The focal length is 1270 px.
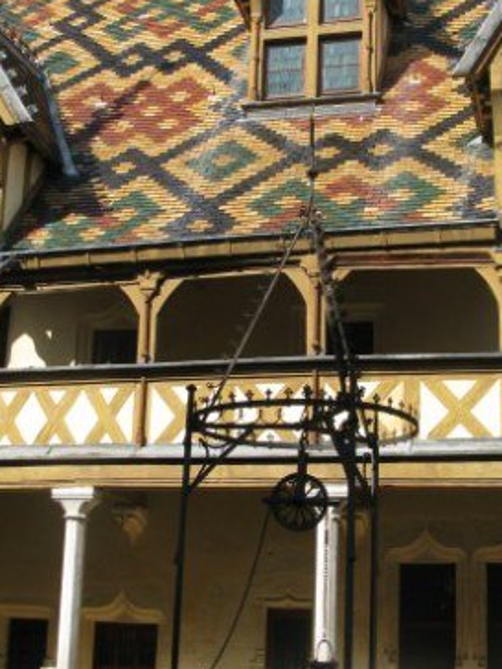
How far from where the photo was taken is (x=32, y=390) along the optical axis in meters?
15.7

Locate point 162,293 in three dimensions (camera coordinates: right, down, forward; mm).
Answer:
(-1072, -503, 15541)

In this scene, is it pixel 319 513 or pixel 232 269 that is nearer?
pixel 319 513

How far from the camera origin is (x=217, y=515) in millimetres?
16574

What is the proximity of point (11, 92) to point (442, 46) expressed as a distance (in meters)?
6.23

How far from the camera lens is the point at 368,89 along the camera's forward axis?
17675mm

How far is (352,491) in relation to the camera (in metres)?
8.68

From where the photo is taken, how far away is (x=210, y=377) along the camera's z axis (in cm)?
1482

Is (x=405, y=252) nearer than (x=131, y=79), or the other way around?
(x=405, y=252)

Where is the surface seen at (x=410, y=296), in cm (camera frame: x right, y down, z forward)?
(208, -49, 1653)

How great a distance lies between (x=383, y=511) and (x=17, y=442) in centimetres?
463

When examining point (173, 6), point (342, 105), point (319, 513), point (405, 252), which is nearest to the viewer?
point (319, 513)

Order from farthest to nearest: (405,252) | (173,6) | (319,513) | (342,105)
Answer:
1. (173,6)
2. (342,105)
3. (405,252)
4. (319,513)

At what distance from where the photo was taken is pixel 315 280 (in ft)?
48.6

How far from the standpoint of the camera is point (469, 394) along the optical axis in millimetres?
14135

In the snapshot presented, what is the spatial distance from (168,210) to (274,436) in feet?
11.4

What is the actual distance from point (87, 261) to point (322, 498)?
19.1ft

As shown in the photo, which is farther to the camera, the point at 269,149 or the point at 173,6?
the point at 173,6

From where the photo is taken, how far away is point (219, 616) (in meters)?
16.3

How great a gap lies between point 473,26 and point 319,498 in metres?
9.95

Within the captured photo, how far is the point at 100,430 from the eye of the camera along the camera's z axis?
1528 centimetres

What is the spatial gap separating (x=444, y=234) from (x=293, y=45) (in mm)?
5260

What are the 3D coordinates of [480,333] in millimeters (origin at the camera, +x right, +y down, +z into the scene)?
(2914, -12, 16077)
